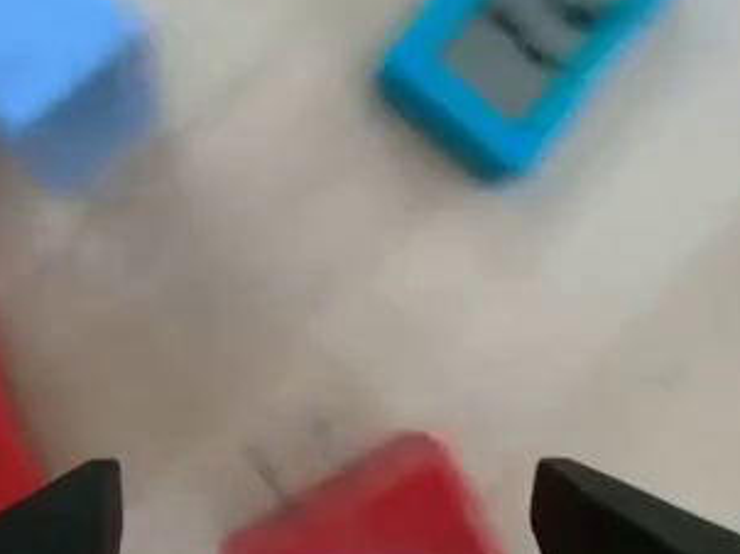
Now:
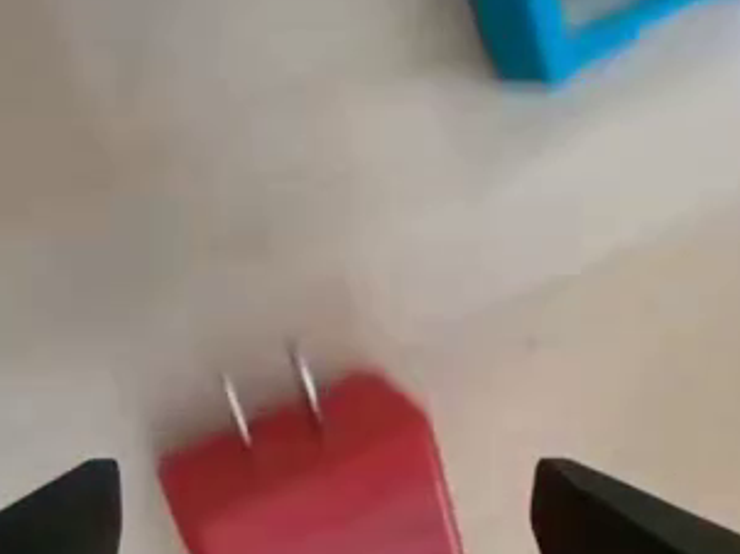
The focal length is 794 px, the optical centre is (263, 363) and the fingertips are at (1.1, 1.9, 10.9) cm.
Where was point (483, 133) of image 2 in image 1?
[486, 232]
